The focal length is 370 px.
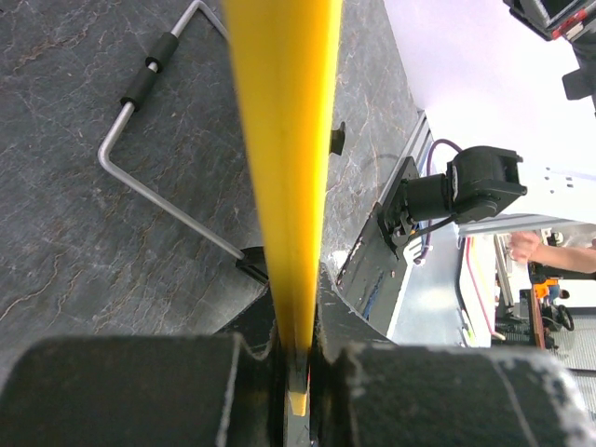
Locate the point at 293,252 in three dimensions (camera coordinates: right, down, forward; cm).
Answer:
(-0.2, 0.5, 6.0)

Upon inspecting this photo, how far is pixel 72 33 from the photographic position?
178mm

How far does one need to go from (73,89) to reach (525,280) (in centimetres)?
159.4

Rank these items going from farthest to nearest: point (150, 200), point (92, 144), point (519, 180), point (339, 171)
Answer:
point (519, 180), point (339, 171), point (150, 200), point (92, 144)

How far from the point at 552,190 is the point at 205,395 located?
0.51 metres

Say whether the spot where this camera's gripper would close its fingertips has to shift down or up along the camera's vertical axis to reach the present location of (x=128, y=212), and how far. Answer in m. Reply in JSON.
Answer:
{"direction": "up", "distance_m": 0.026}

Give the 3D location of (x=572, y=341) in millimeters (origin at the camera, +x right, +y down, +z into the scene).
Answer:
(2736, 1192, 3681)

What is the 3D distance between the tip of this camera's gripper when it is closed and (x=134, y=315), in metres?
0.10

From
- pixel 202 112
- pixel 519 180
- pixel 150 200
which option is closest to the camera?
pixel 150 200

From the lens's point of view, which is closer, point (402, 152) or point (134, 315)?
point (134, 315)

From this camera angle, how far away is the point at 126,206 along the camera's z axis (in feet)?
0.62

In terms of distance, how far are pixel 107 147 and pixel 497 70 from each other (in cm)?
70.9

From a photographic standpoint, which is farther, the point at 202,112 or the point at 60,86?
the point at 202,112

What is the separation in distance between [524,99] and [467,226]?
0.30m

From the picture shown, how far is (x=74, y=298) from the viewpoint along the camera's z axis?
0.16 metres

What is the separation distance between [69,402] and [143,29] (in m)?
0.24

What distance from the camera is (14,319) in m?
0.14

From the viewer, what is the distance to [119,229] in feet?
0.61

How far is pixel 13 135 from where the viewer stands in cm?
15.2

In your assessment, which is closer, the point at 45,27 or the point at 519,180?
the point at 45,27

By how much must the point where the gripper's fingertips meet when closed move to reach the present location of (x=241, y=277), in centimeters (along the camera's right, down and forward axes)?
(-4.1, 1.7, 10.3)

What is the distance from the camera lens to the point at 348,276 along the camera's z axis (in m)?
0.38

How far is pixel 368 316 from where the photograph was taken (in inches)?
15.71

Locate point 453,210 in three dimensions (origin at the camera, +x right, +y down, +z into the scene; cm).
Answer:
(19.8, -1.8, 48.1)

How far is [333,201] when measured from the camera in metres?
0.38

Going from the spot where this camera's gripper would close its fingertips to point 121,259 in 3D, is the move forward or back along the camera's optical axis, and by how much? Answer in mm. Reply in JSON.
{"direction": "forward", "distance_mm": 34}

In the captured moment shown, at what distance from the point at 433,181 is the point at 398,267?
0.13 m
